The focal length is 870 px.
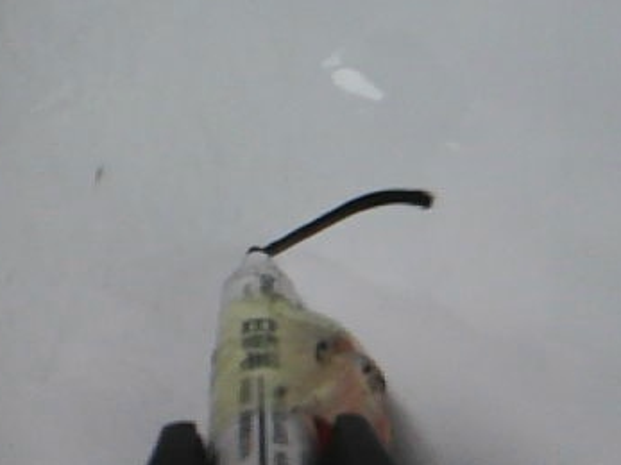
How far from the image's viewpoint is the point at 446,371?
0.169 m

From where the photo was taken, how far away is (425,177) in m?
0.174

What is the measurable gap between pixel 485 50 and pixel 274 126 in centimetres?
5.2

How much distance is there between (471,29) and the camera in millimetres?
170

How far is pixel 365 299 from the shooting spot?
0.181 meters

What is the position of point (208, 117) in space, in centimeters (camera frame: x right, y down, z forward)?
(-2.5, -2.8, 21.0)

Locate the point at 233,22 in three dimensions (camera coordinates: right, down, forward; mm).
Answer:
(-18, -49, 207)

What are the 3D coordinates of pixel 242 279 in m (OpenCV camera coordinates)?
(-0.015, 0.010, 0.192)

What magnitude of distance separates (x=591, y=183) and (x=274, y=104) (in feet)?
0.243

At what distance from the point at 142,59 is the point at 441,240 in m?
0.099

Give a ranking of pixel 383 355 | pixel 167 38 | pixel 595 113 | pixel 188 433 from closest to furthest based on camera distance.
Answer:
pixel 188 433
pixel 595 113
pixel 383 355
pixel 167 38

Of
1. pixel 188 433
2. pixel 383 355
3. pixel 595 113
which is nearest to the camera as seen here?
pixel 188 433

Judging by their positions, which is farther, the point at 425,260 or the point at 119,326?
the point at 119,326

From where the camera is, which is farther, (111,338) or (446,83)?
(111,338)

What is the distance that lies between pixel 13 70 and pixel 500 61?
0.511ft

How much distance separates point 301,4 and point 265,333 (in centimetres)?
9.7

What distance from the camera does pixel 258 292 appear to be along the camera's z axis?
14.2 cm

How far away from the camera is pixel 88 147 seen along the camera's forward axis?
0.775 feet

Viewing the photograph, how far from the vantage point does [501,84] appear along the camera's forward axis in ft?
0.544

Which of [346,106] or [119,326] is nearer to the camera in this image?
[346,106]

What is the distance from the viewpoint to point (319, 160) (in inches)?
7.48

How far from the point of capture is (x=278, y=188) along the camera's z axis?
0.645ft

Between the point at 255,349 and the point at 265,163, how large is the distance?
0.280 ft
